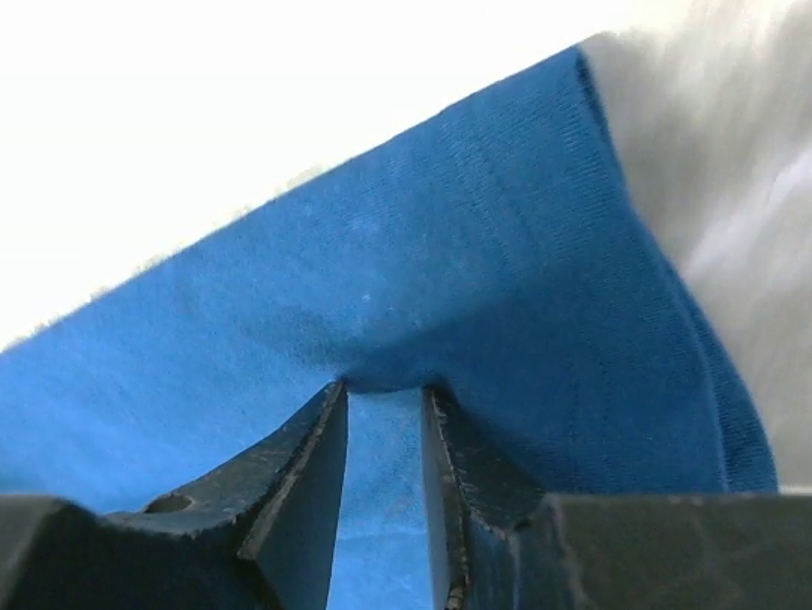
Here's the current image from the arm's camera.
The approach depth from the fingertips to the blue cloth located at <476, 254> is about 0.3in.
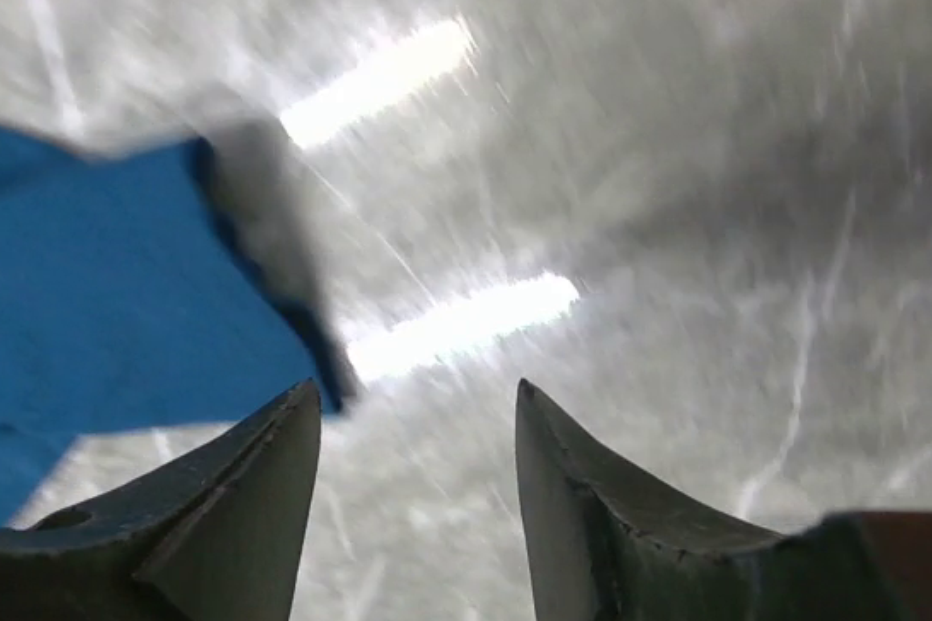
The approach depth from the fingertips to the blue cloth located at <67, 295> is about 3.1in.
